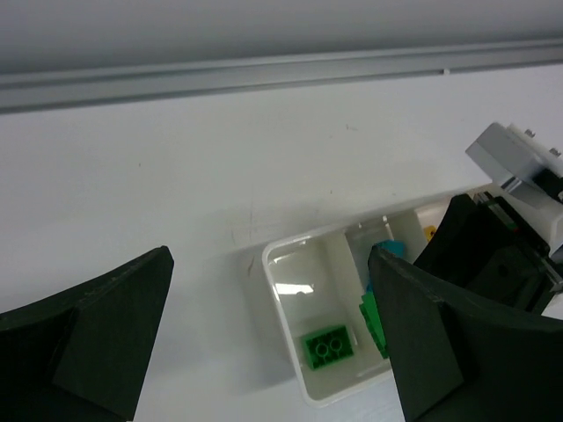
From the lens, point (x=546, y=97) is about 0.54m away.
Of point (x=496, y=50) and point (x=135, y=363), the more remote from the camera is point (x=496, y=50).
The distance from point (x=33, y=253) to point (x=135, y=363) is 0.30m.
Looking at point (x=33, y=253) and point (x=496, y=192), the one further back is point (x=33, y=253).
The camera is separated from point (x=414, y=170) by 0.46m.
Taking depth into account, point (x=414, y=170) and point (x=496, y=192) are 0.23m apart.
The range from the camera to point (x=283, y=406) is 0.36m.
